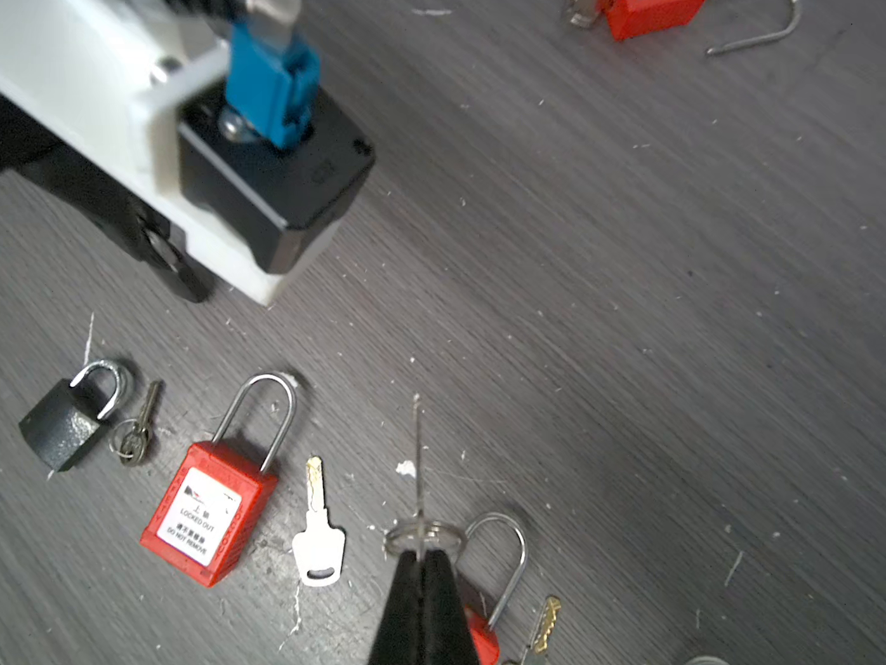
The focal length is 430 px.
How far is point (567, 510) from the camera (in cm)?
20.1
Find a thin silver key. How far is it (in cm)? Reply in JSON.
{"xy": [134, 441], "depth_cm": 21.1}
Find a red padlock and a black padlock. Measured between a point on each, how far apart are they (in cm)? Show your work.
Red padlock: pixel (198, 533), depth: about 18.6 cm
Black padlock: pixel (63, 427), depth: about 20.5 cm
Gap in the image plane: about 8.4 cm
Depth gap = 20.5 - 18.6 = 1.9 cm
Distance = sqrt(gap in the image plane^2 + depth gap^2) = sqrt(8.4^2 + 1.9^2) = 8.6 cm
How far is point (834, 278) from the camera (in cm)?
21.5
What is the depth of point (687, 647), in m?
0.189
